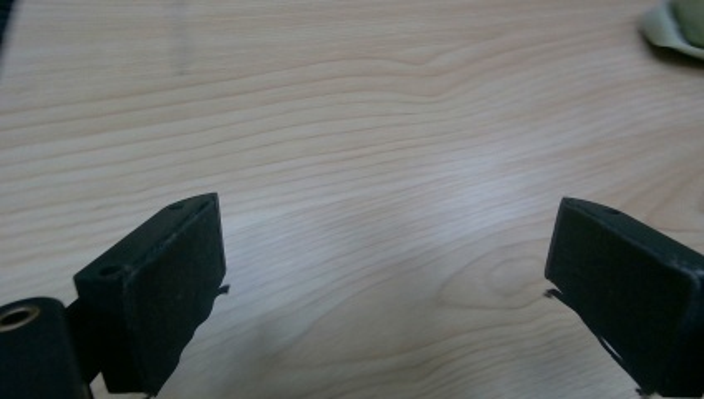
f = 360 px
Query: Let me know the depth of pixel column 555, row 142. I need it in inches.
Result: 6.5 inches
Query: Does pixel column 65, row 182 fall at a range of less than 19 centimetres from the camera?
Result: yes
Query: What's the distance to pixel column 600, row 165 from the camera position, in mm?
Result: 160 millimetres
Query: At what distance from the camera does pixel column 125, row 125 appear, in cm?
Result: 16.1 centimetres
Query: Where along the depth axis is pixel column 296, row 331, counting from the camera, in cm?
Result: 11.6 centimetres
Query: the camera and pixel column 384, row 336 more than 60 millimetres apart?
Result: yes
